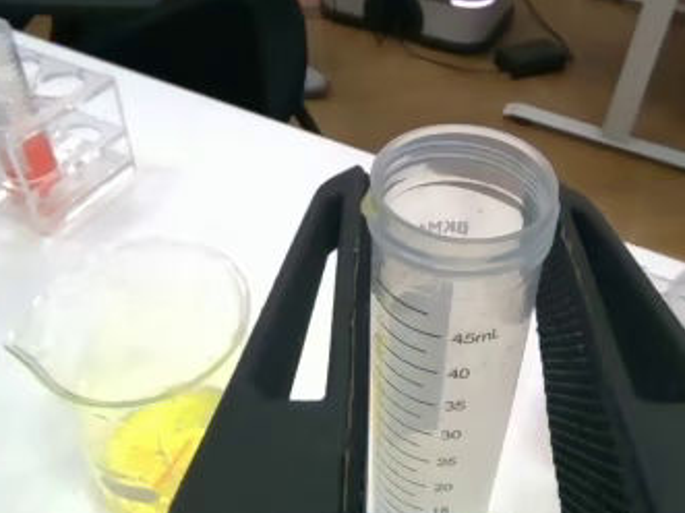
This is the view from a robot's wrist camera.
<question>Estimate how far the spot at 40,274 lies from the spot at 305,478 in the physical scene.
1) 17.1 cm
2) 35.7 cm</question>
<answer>2</answer>
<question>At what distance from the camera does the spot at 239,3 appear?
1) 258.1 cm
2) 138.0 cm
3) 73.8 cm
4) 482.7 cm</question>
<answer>3</answer>
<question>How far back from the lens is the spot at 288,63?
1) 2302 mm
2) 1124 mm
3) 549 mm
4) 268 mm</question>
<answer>2</answer>
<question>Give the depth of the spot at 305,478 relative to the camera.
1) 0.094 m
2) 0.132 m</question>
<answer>1</answer>
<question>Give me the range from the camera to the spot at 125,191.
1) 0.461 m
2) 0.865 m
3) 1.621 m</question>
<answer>1</answer>
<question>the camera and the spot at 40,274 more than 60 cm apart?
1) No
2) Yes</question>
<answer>1</answer>
